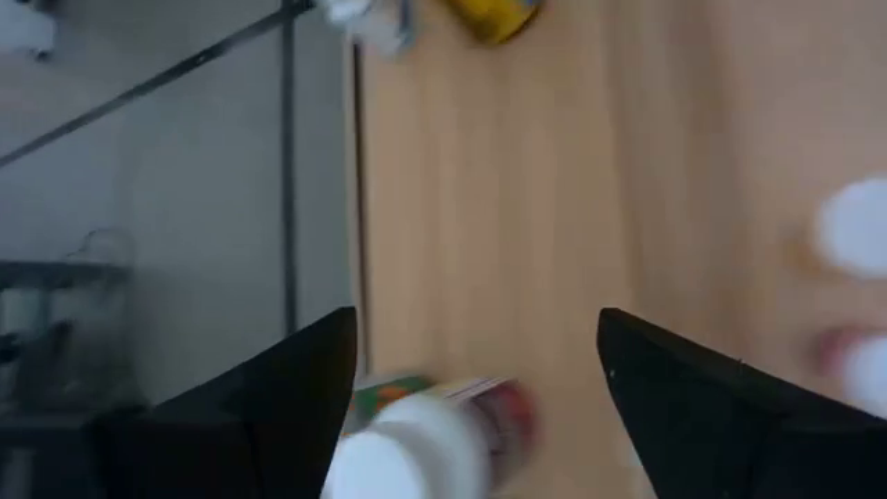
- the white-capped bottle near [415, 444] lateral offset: 23 mm to the left.
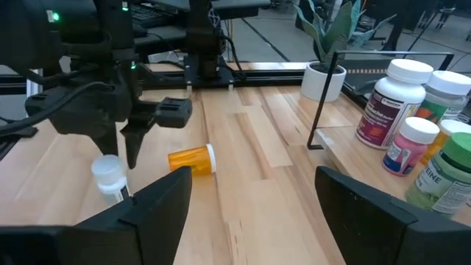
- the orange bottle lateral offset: 73 mm to the left.
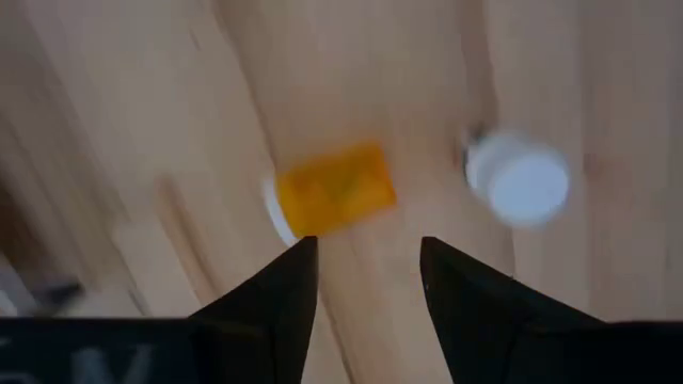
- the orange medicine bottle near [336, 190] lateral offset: 14 mm to the left.
